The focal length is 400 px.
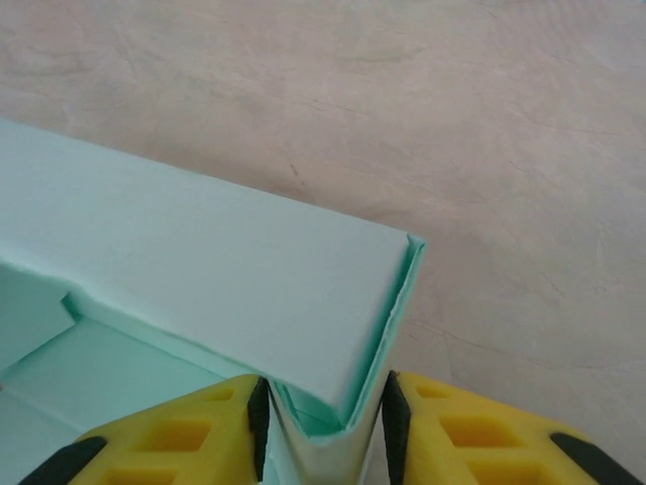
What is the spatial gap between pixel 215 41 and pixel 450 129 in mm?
189

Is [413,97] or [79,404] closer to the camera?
[79,404]

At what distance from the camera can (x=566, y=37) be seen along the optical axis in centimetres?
27.3

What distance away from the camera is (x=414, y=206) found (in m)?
0.20

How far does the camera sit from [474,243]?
0.19m

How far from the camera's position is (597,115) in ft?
0.76

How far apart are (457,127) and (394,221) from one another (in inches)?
3.12

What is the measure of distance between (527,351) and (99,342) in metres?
0.18

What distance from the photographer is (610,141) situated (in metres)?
0.22

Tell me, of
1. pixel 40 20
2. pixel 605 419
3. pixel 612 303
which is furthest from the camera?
pixel 40 20

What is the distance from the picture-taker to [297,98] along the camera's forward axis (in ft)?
0.84

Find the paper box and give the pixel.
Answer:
(202, 273)

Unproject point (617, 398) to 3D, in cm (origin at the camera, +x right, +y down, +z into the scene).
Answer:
(11.5, 6.0, 15.2)

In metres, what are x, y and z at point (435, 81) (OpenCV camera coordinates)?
(0.076, -0.106, 0.257)

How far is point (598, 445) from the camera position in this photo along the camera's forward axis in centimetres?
14.4

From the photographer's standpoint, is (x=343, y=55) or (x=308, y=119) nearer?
(x=308, y=119)

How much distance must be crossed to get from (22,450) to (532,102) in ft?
1.02

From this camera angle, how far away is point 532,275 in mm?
181
